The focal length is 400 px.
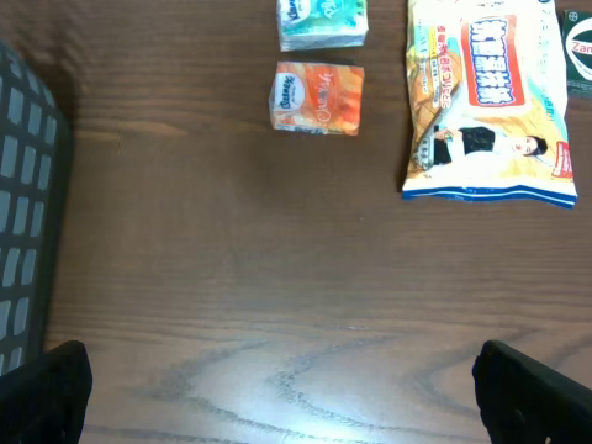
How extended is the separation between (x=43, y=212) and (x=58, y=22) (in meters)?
0.194

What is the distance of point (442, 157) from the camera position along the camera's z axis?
312 mm

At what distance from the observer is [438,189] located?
1.050ft

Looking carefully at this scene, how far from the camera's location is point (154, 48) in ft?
1.179

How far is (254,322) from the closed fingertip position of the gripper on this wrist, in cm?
24.4

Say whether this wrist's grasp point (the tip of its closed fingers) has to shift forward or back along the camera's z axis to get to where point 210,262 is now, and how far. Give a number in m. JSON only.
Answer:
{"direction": "forward", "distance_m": 0.243}

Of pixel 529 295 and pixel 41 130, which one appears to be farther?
pixel 529 295

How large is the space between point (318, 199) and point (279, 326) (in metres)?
0.111

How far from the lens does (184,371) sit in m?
0.327

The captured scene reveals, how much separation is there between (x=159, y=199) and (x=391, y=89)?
224mm

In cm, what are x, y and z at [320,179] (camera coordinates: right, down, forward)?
(2.0, -3.6, 34.5)

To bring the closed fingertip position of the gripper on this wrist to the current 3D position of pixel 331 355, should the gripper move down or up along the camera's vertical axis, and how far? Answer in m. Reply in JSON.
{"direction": "down", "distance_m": 0.076}

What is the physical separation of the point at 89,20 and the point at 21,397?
393 millimetres

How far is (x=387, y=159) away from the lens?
0.347 metres

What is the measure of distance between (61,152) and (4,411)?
0.985 feet

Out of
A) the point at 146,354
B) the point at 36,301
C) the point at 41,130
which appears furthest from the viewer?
the point at 146,354

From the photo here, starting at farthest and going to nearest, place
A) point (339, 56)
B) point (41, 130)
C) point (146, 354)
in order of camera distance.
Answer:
point (339, 56) → point (146, 354) → point (41, 130)

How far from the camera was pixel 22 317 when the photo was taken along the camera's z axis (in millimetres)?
282

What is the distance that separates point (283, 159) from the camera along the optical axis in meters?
0.347

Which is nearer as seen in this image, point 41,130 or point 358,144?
point 41,130

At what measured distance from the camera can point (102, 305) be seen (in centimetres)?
33.4

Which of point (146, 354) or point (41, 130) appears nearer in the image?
point (41, 130)

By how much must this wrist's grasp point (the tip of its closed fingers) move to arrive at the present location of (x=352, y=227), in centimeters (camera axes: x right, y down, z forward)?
(5.2, -2.9, 24.6)

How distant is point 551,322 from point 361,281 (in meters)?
0.156

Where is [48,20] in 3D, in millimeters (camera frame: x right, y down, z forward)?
(-233, -190, 363)

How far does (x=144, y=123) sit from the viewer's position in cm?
35.1

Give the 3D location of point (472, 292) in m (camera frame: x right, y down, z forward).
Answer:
(0.145, 0.058, 0.334)
